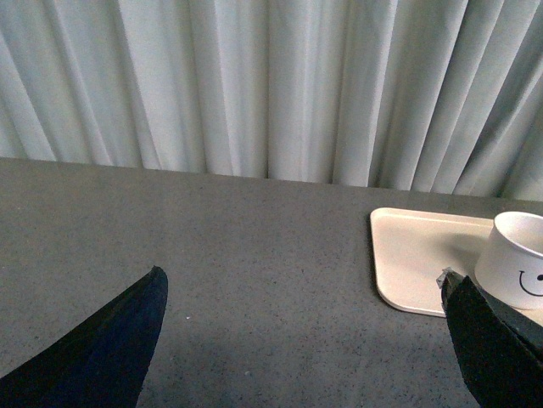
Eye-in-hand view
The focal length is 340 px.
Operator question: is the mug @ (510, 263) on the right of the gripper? yes
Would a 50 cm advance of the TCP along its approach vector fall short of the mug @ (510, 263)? no
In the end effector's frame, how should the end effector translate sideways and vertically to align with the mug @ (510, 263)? right 25.3 cm; down 16.6 cm
